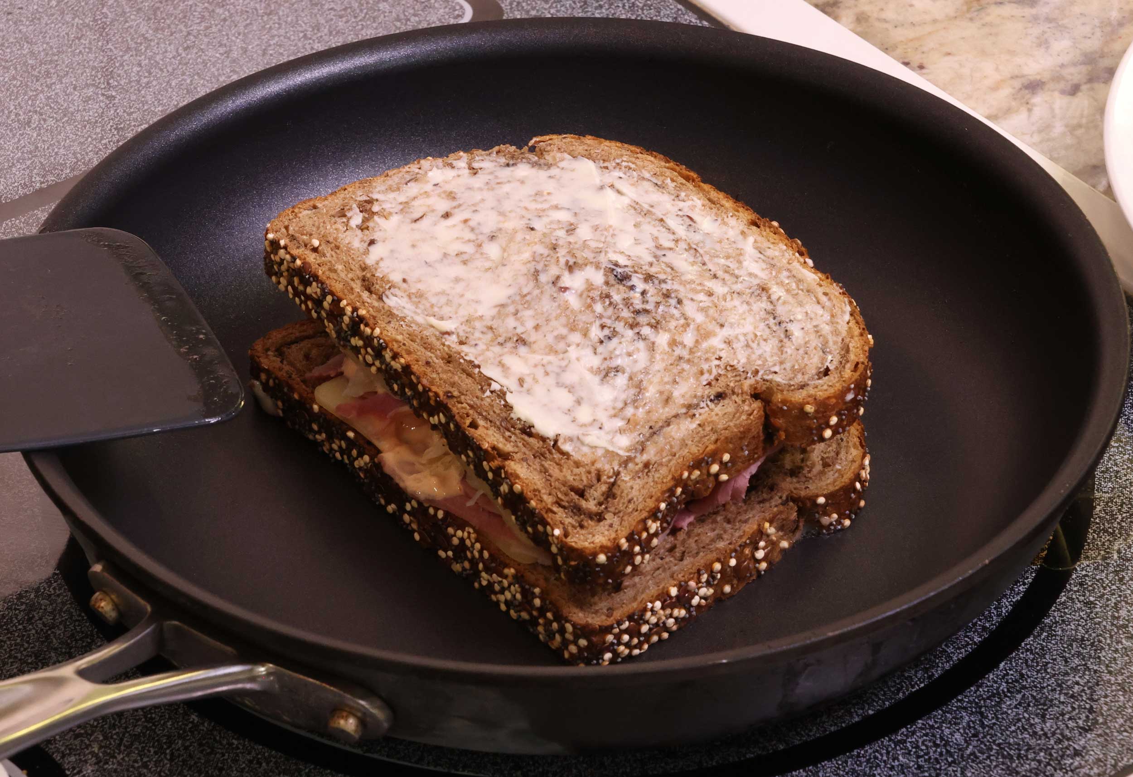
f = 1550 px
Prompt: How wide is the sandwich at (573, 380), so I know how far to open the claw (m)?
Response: about 0.113 m

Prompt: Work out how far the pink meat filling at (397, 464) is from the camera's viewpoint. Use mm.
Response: about 375 mm

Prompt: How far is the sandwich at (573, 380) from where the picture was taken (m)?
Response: about 0.362 m

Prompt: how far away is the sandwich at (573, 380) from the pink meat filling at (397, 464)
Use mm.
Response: about 49 mm

